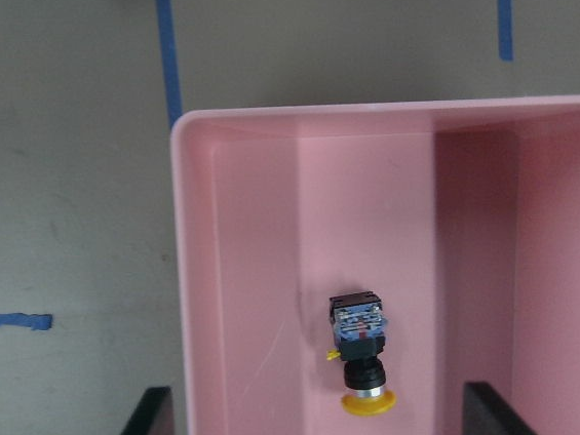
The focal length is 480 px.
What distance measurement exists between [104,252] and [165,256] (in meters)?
0.044

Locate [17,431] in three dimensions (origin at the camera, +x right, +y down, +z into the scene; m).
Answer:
(-0.202, 0.159, 0.346)

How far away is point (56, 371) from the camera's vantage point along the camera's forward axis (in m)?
0.343

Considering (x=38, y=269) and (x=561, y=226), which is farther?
(x=38, y=269)

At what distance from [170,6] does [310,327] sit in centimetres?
24.3

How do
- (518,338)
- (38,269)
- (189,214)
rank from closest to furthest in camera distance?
1. (189,214)
2. (38,269)
3. (518,338)

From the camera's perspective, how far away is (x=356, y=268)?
0.346 metres

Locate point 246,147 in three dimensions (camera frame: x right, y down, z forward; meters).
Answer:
(-0.030, -0.049, 0.331)

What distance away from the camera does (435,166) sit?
13.49 inches

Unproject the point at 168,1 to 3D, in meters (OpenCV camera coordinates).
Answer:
(-0.081, -0.145, 0.319)

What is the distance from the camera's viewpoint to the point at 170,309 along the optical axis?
341 mm

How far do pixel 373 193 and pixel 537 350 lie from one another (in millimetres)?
161

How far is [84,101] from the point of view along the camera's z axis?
0.323 meters

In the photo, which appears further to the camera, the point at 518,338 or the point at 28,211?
the point at 518,338

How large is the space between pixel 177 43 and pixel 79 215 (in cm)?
13.7

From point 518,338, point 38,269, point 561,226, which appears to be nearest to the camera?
point 561,226

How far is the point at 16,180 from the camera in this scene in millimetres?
326

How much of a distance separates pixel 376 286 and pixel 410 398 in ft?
0.300

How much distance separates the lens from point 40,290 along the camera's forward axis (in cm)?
33.6

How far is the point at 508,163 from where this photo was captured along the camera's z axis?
346mm

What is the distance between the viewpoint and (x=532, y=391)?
0.348 metres

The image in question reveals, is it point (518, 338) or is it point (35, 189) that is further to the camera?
point (518, 338)
